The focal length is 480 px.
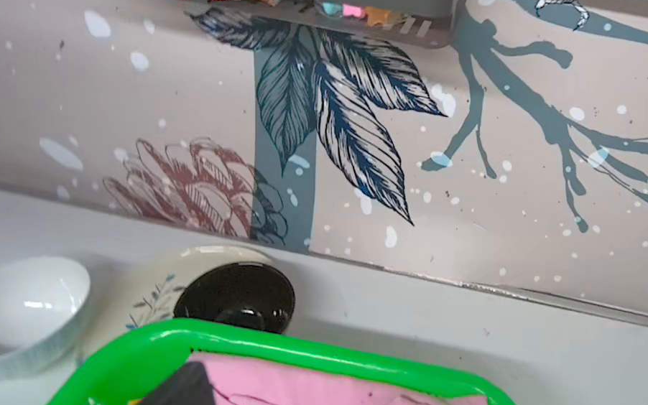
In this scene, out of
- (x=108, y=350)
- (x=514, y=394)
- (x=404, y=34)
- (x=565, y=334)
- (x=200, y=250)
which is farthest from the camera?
(x=200, y=250)

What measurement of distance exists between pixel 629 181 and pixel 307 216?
17.47 inches

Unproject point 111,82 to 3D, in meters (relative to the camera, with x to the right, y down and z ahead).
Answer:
(-0.272, -0.154, 0.723)

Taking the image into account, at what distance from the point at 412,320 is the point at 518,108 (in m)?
0.28

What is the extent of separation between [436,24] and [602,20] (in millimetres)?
223

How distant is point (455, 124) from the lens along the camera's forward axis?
0.59 m

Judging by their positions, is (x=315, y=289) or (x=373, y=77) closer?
(x=373, y=77)

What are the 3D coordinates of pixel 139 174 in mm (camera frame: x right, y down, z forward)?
(-249, -44, 782)

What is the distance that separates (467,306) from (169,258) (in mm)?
379

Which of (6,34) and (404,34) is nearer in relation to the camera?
(404,34)

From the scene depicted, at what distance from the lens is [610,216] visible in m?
0.58

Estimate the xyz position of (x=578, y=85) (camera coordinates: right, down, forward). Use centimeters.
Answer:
(29.5, -12.3, 50.4)

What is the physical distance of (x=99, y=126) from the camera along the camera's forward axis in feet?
2.51

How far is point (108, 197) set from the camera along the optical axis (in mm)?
818

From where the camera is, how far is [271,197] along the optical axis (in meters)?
0.73

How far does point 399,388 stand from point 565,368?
242mm

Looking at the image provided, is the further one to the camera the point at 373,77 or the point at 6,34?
the point at 6,34

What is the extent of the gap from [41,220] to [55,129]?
12.2 cm

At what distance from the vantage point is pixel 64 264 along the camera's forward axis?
24.42 inches

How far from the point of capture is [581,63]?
488 mm

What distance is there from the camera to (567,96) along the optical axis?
0.52 meters

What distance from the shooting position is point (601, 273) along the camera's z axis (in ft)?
2.06

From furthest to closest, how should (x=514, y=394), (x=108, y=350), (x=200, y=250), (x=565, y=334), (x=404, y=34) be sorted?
(x=200, y=250)
(x=565, y=334)
(x=514, y=394)
(x=108, y=350)
(x=404, y=34)
